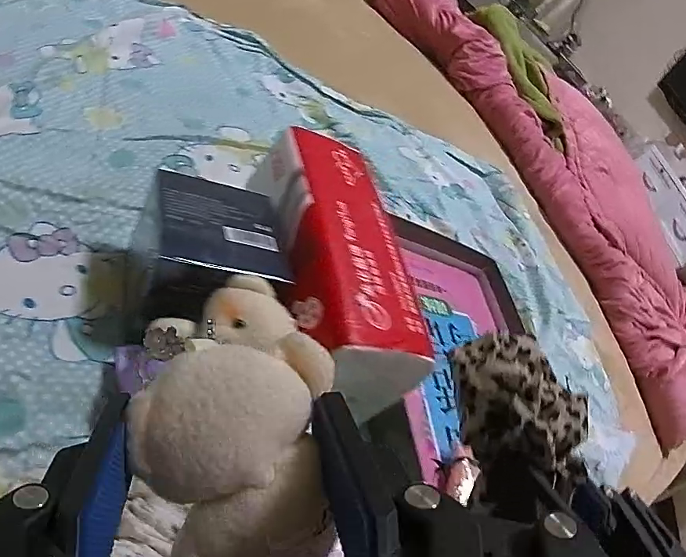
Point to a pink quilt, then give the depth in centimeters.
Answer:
(610, 220), 91.3 centimeters

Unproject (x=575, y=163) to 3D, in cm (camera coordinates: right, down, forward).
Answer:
(57.3, -26.6, 104.4)

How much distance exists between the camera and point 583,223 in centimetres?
87.2

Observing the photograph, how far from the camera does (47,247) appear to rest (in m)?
0.24

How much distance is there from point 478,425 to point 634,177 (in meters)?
1.30

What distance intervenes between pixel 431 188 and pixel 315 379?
511 millimetres

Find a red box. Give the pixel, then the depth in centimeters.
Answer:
(344, 251), 25.9 centimeters

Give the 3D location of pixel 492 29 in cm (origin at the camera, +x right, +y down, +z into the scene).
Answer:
(40.8, -61.1, 106.0)

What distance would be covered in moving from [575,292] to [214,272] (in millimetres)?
726

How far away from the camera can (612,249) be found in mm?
846

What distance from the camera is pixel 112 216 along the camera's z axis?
28.4 centimetres

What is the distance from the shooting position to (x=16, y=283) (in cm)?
21.2

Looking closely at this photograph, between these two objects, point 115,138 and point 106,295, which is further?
point 115,138

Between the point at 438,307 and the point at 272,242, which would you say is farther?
the point at 438,307

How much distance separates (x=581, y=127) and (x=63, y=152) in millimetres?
1217

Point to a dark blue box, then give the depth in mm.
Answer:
[211,235], 239 mm

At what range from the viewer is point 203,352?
0.362ft

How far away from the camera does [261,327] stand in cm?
21.4

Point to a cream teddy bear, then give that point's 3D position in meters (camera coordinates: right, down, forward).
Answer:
[234, 439], at (-0.022, 0.035, 0.097)

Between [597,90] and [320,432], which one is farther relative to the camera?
[597,90]

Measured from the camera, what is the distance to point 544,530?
0.07 m
